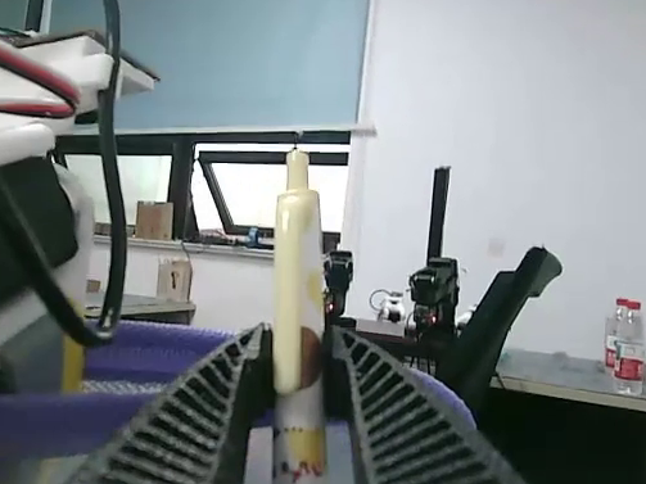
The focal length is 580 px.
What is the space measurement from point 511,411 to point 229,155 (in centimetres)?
133.4

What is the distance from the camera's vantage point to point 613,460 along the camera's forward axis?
4.730ft

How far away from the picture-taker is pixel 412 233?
74.71 inches

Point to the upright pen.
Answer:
(297, 295)

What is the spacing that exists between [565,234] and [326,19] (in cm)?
110.7

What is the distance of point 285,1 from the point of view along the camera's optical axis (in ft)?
7.039

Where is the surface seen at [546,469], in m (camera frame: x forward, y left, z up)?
(1.504, -0.578, -0.588)

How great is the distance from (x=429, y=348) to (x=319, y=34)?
137.7 centimetres

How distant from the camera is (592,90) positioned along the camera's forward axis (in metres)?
1.714

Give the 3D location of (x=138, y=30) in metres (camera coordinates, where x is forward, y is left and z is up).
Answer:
(2.401, 0.757, 0.869)

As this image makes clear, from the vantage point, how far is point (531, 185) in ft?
5.793

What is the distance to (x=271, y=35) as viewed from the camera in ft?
7.073

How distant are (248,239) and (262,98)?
0.524 m

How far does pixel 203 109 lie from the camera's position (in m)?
2.237

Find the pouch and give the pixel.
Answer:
(135, 372)

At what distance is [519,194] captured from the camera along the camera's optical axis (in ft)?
5.834
